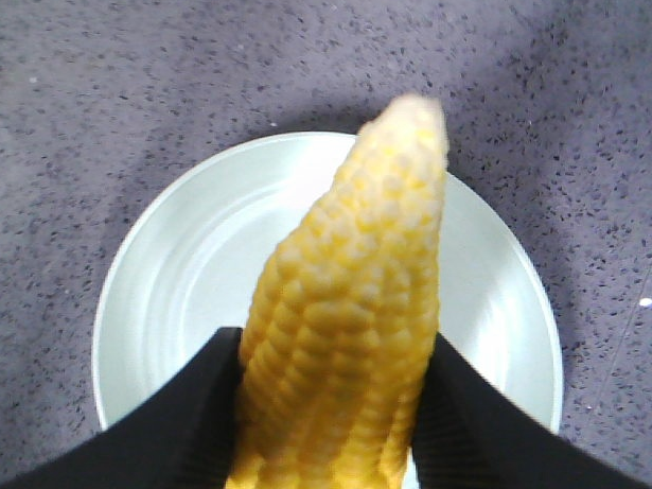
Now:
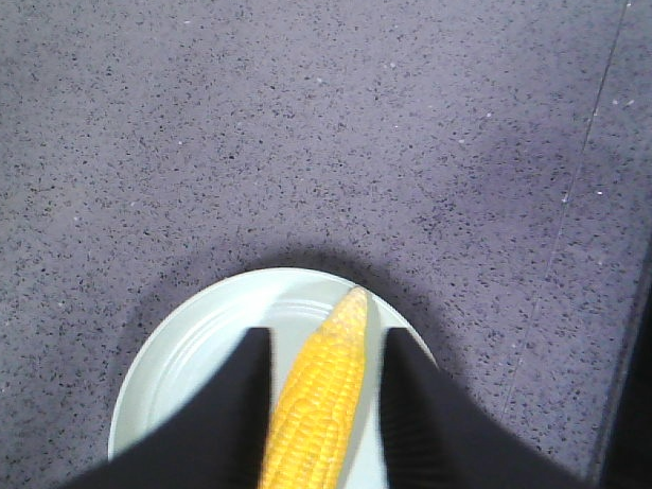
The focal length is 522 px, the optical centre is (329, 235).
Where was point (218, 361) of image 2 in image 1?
[227, 267]
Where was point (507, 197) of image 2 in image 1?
[651, 19]
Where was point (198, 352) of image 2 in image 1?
[200, 256]
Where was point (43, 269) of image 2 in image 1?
[2, 150]
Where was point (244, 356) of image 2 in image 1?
on the gripper
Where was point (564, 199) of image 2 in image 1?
out of view
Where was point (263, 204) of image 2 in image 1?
[278, 48]
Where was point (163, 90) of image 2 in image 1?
out of view
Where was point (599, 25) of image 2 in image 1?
out of view
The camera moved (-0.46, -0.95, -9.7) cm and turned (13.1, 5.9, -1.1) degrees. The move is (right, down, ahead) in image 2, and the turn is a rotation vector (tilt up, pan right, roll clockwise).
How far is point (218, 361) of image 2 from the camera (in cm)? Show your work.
In image 1: (227, 267)
Lens distortion: small
With the camera's turn undone = (227, 267) rotated by (-13.1, -5.9, 1.1) degrees = (162, 391)
Disparity in x = 162 - 218 = -56 px
Pixels from centre = 162 - 329 = -167 px
Depth = (focal length · move right - pixels from centre · move ahead) / disparity = (522 · (-0.46) - (-167) · (-9.7)) / (-56) = (-240.12 - 1619.9) / (-56) = -1860.02 / (-56) = 33.2 cm
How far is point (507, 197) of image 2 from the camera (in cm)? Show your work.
In image 1: (651, 19)
Lens distortion: small
With the camera's turn undone = (651, 19) rotated by (-13.1, -5.9, 1.1) degrees = (567, 161)
Disparity in x = 567 - 507 = 60 px
Pixels from centre = 567 - 329 = 238 px
Depth = (focal length · move right - pixels from centre · move ahead) / disparity = (522 · (-0.46) - 238 · (-9.7)) / 60 = (-240.12 - (-2308.6)) / 60 = 2068.48 / 60 = 34.5 cm
